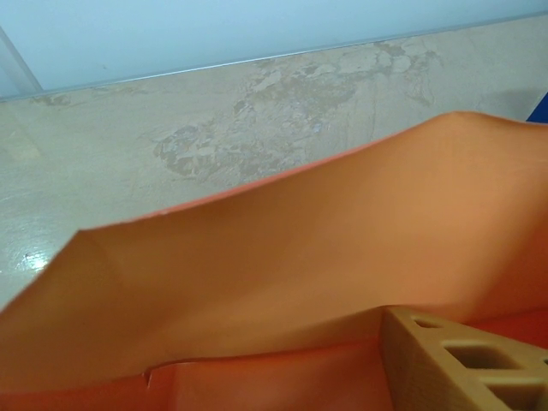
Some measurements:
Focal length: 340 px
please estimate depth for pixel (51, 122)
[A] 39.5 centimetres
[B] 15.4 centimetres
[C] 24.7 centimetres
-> A
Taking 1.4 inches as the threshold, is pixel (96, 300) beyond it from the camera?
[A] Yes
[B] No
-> A
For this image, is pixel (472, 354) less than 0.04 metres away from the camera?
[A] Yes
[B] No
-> B
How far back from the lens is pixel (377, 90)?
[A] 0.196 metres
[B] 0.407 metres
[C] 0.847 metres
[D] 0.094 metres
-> B
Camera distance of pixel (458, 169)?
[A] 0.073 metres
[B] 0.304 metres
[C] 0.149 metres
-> A
